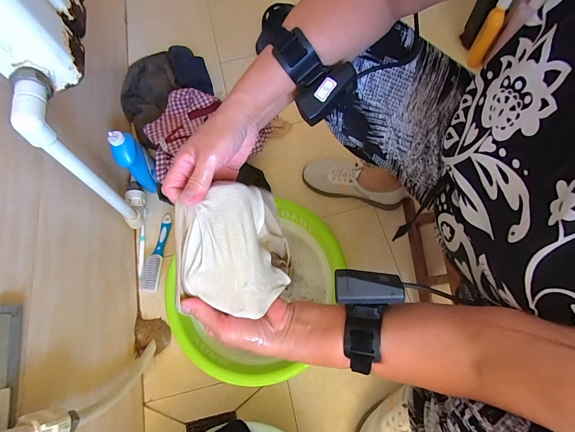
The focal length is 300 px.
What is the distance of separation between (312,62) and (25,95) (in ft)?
1.249

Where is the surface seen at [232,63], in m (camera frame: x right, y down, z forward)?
(-0.173, -0.480, 0.937)

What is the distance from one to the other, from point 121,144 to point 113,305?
1.115 ft

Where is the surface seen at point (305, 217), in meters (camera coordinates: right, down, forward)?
(0.037, 0.003, 0.622)

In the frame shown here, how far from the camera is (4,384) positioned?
1.133 ft

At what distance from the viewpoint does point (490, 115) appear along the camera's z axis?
250mm

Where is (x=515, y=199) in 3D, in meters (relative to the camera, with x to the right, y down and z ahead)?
(0.188, -0.014, 0.245)

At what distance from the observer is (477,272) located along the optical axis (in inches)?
13.80

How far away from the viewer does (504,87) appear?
234 millimetres

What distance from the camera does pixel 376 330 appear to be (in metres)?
0.296

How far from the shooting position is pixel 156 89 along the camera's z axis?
85.4 centimetres

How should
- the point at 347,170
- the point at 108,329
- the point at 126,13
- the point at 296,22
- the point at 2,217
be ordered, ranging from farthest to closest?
the point at 126,13
the point at 347,170
the point at 108,329
the point at 2,217
the point at 296,22

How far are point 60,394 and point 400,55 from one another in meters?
0.654

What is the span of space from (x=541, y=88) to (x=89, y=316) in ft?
2.267

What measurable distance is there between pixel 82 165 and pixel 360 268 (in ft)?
2.005

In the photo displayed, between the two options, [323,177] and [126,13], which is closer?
[323,177]

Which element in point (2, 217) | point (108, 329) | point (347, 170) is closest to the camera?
point (2, 217)

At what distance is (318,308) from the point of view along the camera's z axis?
336mm

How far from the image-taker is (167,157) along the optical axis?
0.734m

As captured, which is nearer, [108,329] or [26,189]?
[26,189]

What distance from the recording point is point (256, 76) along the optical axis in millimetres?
316

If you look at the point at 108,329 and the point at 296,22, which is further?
the point at 108,329

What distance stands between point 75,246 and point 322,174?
1.751ft
